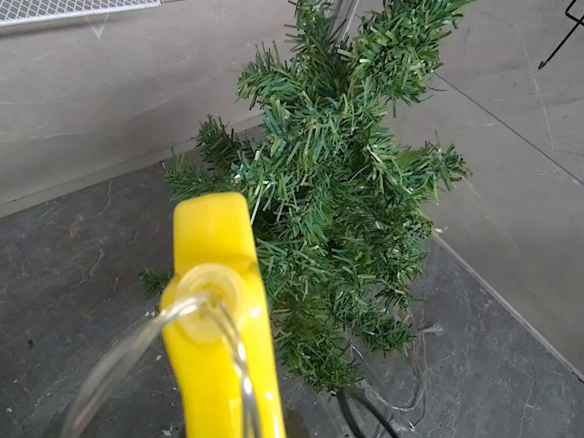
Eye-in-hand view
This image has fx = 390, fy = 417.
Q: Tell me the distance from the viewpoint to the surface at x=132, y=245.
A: 517 mm.
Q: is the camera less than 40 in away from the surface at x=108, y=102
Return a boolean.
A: True
